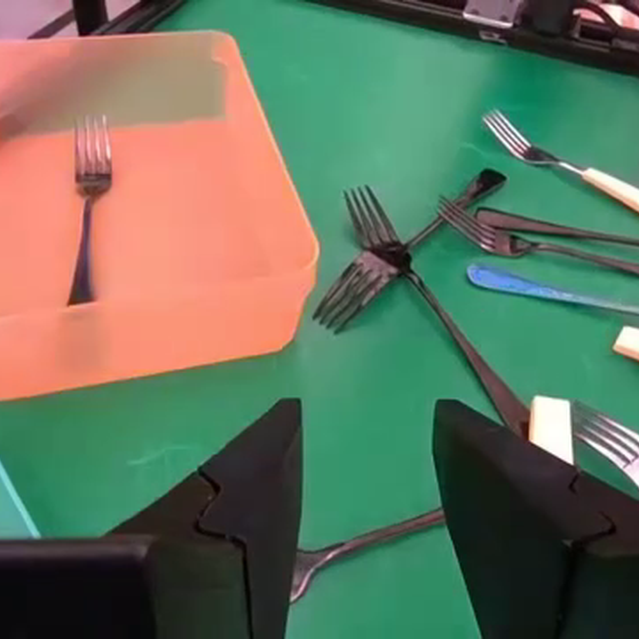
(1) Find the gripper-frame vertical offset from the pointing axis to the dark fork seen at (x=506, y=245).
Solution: down 0.027 m
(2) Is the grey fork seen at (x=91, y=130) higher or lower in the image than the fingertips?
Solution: higher
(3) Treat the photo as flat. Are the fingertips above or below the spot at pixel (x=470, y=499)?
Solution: above
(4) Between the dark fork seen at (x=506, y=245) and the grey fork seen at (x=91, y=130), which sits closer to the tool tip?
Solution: the dark fork
